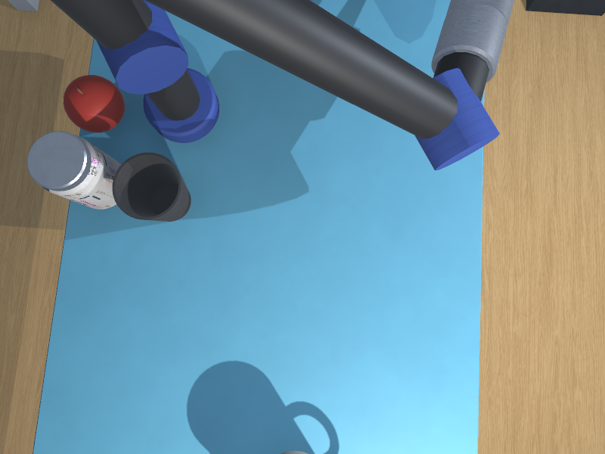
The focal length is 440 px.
### I'd like the distance from the camera to pixel (358,101). Round it.
41 centimeters

### what is distance of the jar at (73,169) to the camera
Round it.
50 centimeters

### Depth-wise, pixel (542,449) or the cup at (150,188): which comes first?
the cup at (150,188)

### distance camera pixel (122,48)
Round it.
41 centimeters

